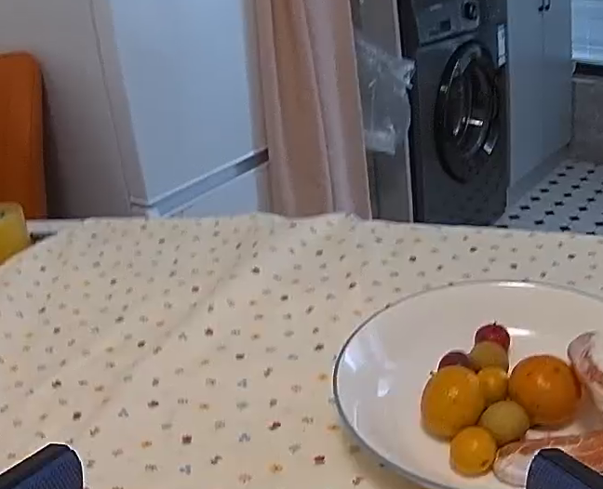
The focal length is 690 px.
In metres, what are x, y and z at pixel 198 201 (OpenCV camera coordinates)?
(-0.197, -0.084, 1.324)

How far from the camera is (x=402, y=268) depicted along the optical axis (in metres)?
0.595

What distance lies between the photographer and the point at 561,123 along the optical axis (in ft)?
8.816

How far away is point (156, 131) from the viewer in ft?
3.979

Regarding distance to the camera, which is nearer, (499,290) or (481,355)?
(481,355)

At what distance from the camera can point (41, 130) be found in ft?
3.917

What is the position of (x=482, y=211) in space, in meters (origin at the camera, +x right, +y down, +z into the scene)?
(0.593, -0.112, 2.231)

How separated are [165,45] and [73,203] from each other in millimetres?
376

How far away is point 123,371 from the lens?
1.620ft

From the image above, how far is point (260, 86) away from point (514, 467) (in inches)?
45.50

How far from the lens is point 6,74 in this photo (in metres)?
1.233

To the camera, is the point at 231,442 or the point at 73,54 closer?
the point at 231,442

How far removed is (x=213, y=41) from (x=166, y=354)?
909 millimetres

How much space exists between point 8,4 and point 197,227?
85.0 centimetres

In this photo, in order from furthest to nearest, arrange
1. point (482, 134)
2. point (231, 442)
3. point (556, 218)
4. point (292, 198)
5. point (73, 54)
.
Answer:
point (556, 218) → point (482, 134) → point (292, 198) → point (73, 54) → point (231, 442)

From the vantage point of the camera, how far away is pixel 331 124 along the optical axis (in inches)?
58.02

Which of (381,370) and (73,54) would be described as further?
(73,54)

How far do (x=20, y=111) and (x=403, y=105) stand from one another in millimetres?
920

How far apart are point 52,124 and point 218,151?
13.16 inches

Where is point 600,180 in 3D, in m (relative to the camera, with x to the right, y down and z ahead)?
(1.200, -0.268, 2.611)

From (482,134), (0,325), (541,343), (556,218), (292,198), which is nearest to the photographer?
(541,343)

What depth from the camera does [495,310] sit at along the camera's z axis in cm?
46.6

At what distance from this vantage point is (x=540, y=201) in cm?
248.5
